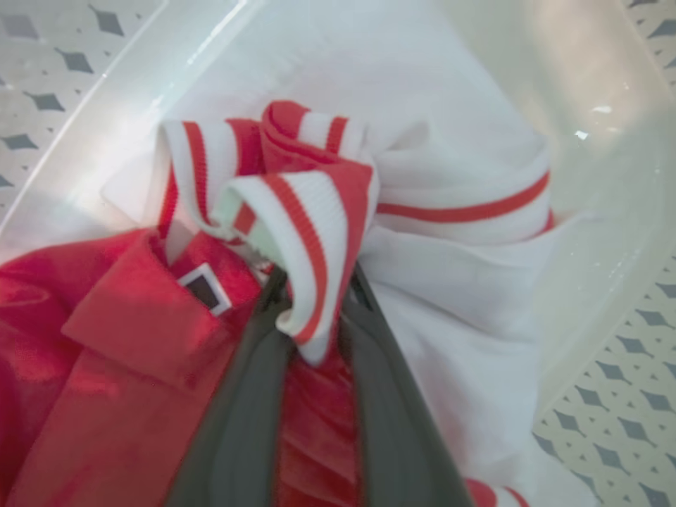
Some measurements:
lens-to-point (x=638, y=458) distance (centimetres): 12.8
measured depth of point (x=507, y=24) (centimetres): 12.4
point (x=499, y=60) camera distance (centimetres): 12.8
